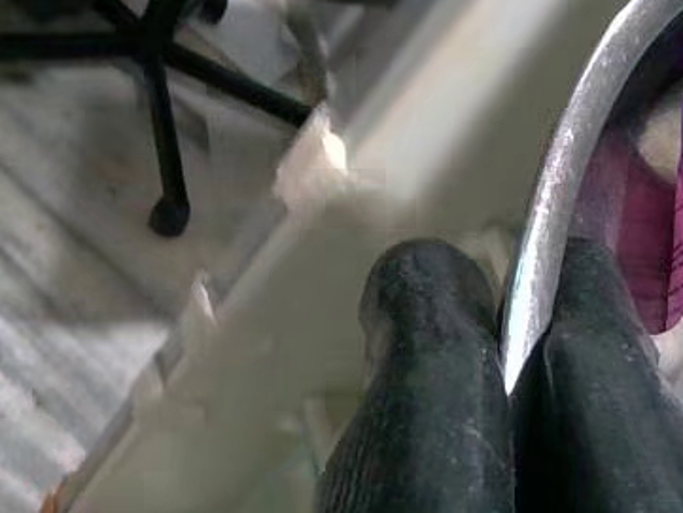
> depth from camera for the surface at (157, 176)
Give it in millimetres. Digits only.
1129
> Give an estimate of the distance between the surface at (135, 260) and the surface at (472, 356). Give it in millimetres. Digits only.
1003
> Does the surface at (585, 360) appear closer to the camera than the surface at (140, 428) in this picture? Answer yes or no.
Yes.
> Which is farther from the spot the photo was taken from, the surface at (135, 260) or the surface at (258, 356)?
surface at (135, 260)
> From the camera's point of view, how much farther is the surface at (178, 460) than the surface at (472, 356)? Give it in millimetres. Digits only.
445
